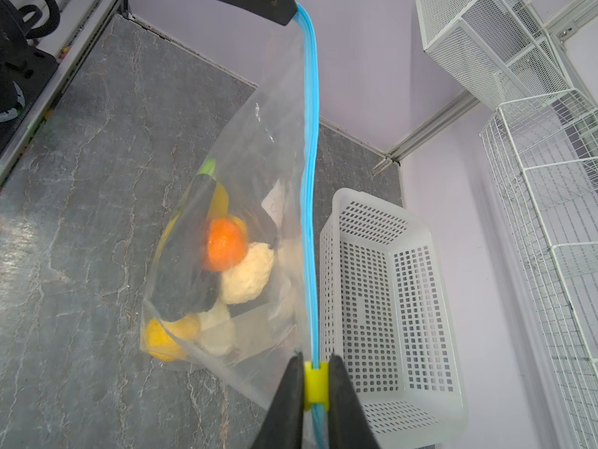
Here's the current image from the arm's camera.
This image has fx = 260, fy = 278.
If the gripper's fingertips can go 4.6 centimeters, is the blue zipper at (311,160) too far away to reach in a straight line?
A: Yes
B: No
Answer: A
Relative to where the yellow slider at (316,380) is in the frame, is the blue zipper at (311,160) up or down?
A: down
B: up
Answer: B
